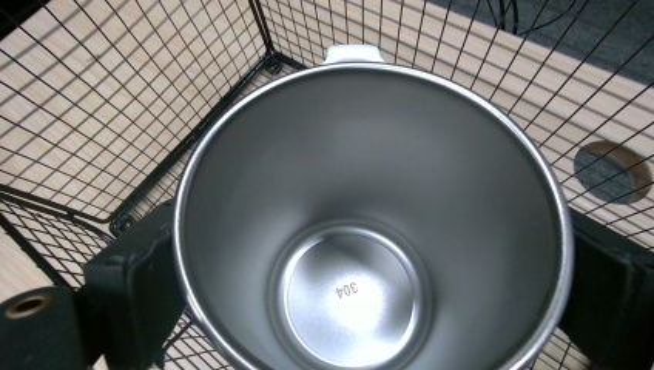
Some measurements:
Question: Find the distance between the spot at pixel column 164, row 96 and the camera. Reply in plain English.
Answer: 29.8 cm, roughly.

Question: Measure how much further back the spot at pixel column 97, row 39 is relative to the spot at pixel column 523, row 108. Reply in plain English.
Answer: Depth difference is 7.0 cm.

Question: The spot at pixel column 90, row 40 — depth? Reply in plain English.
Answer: Looks like 33.4 cm.

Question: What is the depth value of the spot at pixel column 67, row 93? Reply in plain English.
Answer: Roughly 31.0 cm from the viewpoint.

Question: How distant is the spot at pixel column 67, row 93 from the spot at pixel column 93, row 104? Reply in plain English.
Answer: Best guess: 3.1 cm.

